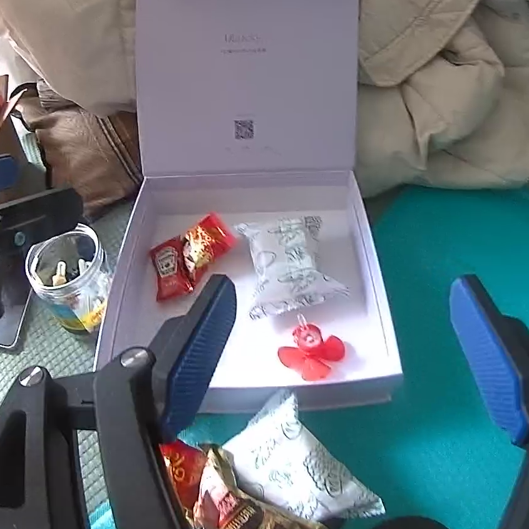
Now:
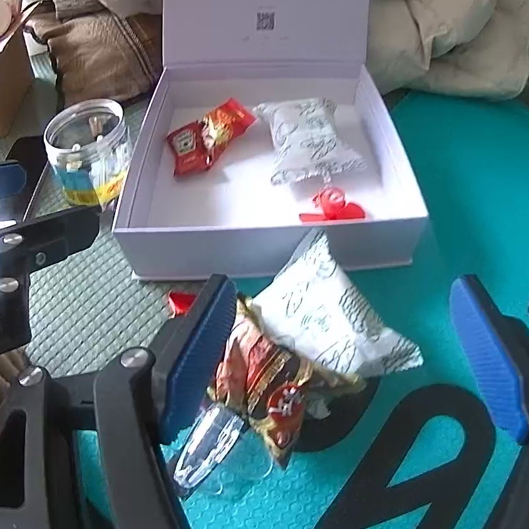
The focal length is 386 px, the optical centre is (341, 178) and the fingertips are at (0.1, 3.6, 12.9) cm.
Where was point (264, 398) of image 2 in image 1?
out of view
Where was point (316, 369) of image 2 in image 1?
[278, 520]
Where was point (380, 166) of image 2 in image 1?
[365, 291]
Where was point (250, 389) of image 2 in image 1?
out of view
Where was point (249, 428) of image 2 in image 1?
out of view
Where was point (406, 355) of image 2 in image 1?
[369, 505]
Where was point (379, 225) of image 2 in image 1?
[350, 383]
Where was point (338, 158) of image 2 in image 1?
[318, 290]
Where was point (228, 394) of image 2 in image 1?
[203, 528]
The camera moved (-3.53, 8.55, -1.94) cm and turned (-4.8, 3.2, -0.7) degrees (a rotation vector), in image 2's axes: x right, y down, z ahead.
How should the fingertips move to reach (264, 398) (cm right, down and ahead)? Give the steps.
Match in image 1: out of view, so can't triangulate
Depth ≈ 18.2 cm
Right of the camera ≈ -4.2 cm
Down from the camera ≈ 11.9 cm
Offset = (right, down, depth) - fingertips = (-4.2, 11.9, 18.2) - (0.1, 3.6, 12.9) = (-4.3, 8.3, 5.3) cm
Would the fingertips close on that exact spot? no
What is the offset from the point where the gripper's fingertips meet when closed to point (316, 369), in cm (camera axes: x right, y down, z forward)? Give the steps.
Match in image 1: (278, 520)
Lens distortion: too large to triangulate
Depth ≈ 19.3 cm
Right of the camera ≈ -1.4 cm
Down from the camera ≈ 10.4 cm
Offset = (right, down, depth) - fingertips = (-1.4, 10.4, 19.3) - (0.1, 3.6, 12.9) = (-1.5, 6.8, 6.4) cm
Would the fingertips close on that exact spot? no
